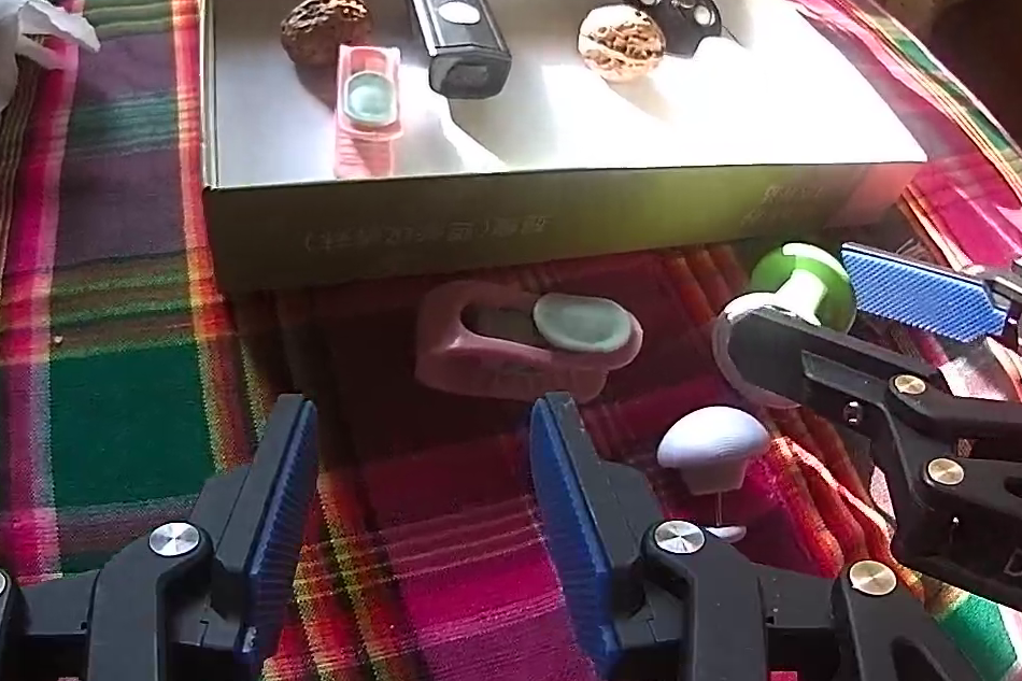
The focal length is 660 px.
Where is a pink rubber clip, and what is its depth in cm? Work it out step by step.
Position in the image: (485, 338)
Edge pixels: (417, 332), (633, 356)
Size in the image = √((633 - 417)² + (356 - 332)²) = 217 px
Real size ≈ 4.8 cm
Depth = focal length · real size / size in the image = 660 · 4.8 / 217 = 14.6 cm
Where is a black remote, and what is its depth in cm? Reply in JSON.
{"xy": [462, 37], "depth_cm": 20.0}
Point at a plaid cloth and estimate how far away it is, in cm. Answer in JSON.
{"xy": [25, 367], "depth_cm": 13.4}
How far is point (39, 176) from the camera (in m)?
0.169
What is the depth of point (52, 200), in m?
0.165
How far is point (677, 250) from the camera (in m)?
0.188
